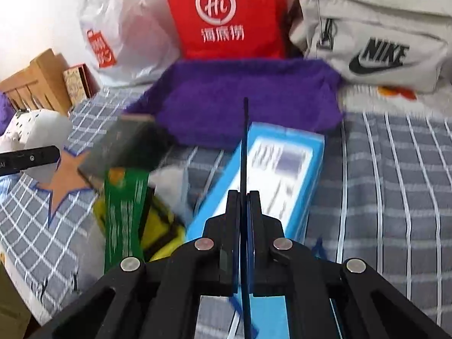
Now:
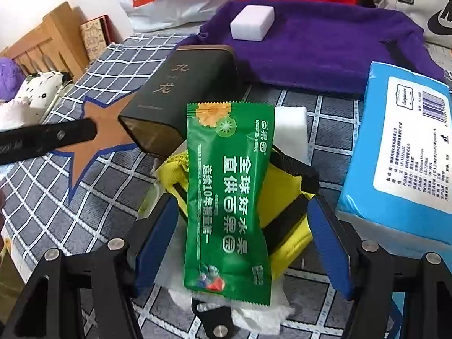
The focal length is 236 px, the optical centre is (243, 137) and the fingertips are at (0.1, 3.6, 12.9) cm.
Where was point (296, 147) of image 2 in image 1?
[173, 198]
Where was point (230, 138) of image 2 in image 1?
[123, 192]
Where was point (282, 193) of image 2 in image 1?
[156, 229]
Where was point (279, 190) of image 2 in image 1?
[156, 227]
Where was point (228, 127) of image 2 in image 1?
[122, 185]
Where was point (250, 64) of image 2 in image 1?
[168, 130]
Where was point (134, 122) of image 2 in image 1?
[85, 175]
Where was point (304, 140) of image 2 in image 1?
[179, 193]
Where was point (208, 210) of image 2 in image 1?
[114, 235]
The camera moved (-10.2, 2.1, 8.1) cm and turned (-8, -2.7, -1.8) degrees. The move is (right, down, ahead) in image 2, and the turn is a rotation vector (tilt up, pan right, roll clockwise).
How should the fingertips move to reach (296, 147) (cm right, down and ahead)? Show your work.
Match in image 1: (173, 198)
Lens distortion: small
Without the rotation = (173, 198) rotated by (8, 2.7, 1.8) degrees = (185, 161)
Disparity in x = 185 - 296 = -111 px
Pixels from centre = 185 - 243 = -58 px
Depth = (focal length * move right - pixels from centre * move ahead) / disparity = (236 * (-10.2) - (-58) * 8.1) / (-111) = (-2407.2 - (-469.8)) / (-111) = -1937.4 / (-111) = 17.5 cm
Right of the camera = (x - centre x) * depth / focal length = (296 - 243) * 17.5 / 236 = 3.9 cm
Down from the camera = (y - centre y) * depth / focal length = (147 - 137) * 17.5 / 236 = 0.7 cm
Offset = (right, down, depth) - fingertips = (3.9, 0.7, 17.5) - (0.1, 3.6, 12.9) = (3.8, -2.9, 4.6) cm
Between the fingers? no
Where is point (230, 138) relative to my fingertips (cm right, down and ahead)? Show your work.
Match in image 1: (123, 192)
Lens distortion: too large to triangulate
Depth by eye: about 13.7 cm
Right of the camera = (x - centre x) * depth / focal length = (230 - 243) * 13.7 / 236 = -0.8 cm
Down from the camera = (y - centre y) * depth / focal length = (138 - 137) * 13.7 / 236 = 0.1 cm
Offset = (right, down, depth) - fingertips = (-0.8, 0.1, 13.7) - (0.1, 3.6, 12.9) = (-0.9, -3.5, 0.8) cm
Between the fingers? no
